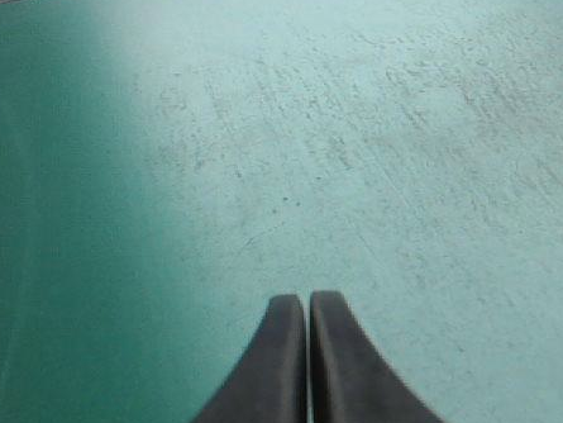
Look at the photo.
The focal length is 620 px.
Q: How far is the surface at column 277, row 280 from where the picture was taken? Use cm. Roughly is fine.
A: 39 centimeters
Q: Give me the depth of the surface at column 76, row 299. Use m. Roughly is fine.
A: 0.40 meters
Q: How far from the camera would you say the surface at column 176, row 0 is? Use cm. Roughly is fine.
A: 67 centimeters
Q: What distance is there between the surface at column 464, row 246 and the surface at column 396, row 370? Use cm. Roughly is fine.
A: 10 centimeters
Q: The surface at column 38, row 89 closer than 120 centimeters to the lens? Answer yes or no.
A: yes
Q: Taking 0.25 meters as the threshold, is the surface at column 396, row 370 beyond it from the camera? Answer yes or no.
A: yes
